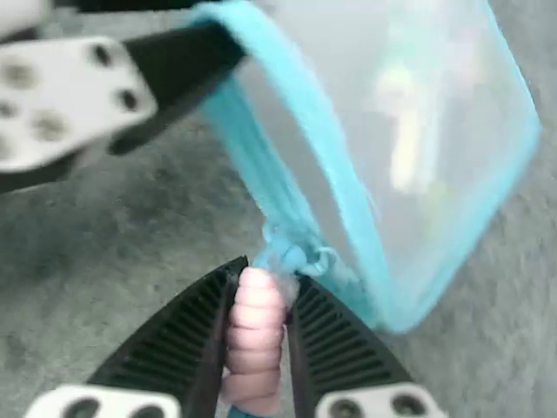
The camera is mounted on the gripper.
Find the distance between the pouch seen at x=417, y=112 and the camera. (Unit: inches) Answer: 8.7 in or so.
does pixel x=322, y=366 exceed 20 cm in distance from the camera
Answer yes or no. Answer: no
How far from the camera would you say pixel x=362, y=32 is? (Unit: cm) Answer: Around 21.4 cm.
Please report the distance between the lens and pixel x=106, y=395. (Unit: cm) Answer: The depth is 7.1 cm.
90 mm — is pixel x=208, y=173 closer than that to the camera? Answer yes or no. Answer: no
